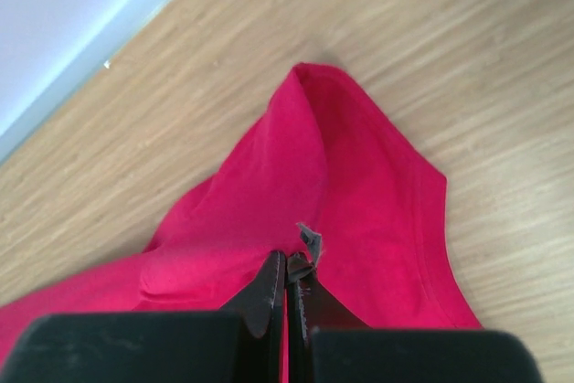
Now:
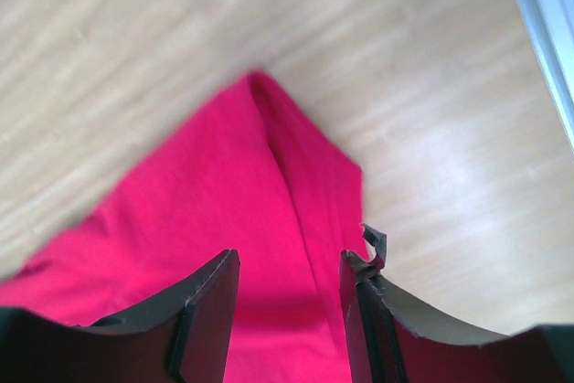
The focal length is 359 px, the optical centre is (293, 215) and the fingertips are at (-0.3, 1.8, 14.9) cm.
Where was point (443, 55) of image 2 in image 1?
[532, 75]
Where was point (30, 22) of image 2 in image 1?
[180, 56]
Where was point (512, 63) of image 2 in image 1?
out of view
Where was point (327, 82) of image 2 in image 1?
[418, 100]
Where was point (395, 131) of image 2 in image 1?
[481, 144]
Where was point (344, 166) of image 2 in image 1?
[428, 173]
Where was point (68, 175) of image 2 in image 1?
[188, 176]
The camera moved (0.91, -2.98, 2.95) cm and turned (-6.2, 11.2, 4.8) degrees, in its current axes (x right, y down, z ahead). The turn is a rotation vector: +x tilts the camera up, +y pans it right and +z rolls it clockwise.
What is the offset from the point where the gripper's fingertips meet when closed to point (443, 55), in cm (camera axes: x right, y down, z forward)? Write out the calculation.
In image 1: (532, 75)
Lens distortion: small
Corrected for the turn = (532, 75) rotated by (6.2, -11.2, -4.8) degrees = (437, 29)
Shift in y = 29 - 55 = -26 px
Pixels from centre = 29 - 215 = -186 px
Depth = (focal length * move down - pixels from centre * move ahead) / shift = (359 * (-2.98) - (-186) * 2.95) / (-26) = (-1069.82 - (-548.7)) / (-26) = -521.12 / (-26) = 20.0 cm
Right of the camera = (x - centre x) * depth / focal length = (443 - 293) * 20.0 / 359 = 8.4 cm
Down from the camera = (y - centre y) * depth / focal length = (55 - 215) * 20.0 / 359 = -8.9 cm
From the fingertips = (right, down, depth) - fingertips = (8.4, -8.9, 20.0) - (-0.3, 1.8, 14.9) = (8.7, -10.7, 5.1) cm
Between the fingers? no
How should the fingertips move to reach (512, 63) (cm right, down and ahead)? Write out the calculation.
In image 1: out of view, so can't triangulate
Depth ≈ 19.3 cm
Right of the camera ≈ 11.9 cm
Down from the camera ≈ -8.3 cm
From the fingertips = (right, down, depth) - fingertips = (11.9, -8.3, 19.3) - (-0.3, 1.8, 14.9) = (12.2, -10.1, 4.4) cm
Between the fingers? no
